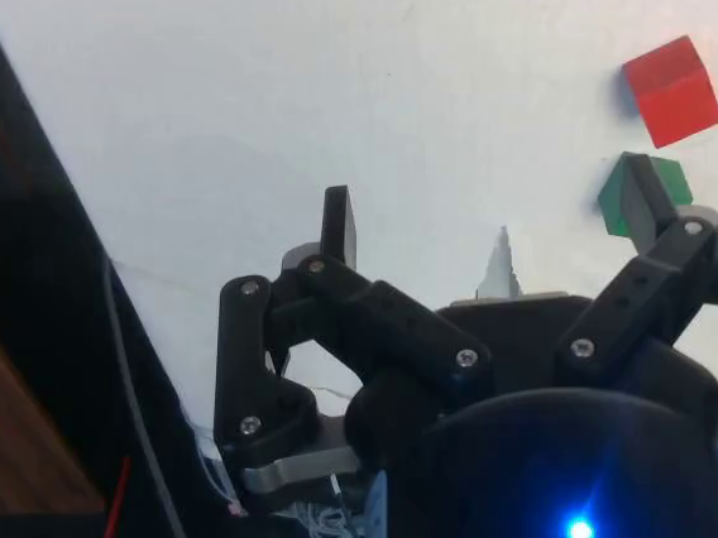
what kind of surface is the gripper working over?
White, flat, slightly torn surface
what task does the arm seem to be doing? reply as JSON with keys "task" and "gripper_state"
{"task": "picking up or moving coloured blocks", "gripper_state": "open"}
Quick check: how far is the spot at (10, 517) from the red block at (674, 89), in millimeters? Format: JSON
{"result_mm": 1145}
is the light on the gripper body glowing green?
No, it's glowing blue
